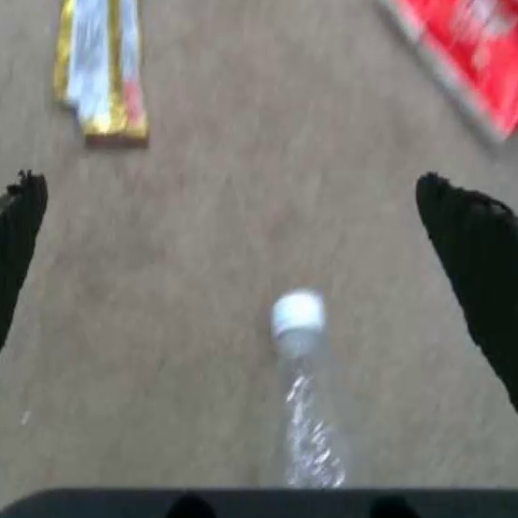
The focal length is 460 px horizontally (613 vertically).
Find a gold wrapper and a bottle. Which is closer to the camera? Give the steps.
Gold wrapper: at (102, 30), depth ≈ 38.9 cm
Bottle: at (306, 394), depth ≈ 28.2 cm
Comparison: 28.2 < 38.9
Answer: bottle
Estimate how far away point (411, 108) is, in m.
0.406
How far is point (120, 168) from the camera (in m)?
0.347
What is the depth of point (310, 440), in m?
0.270
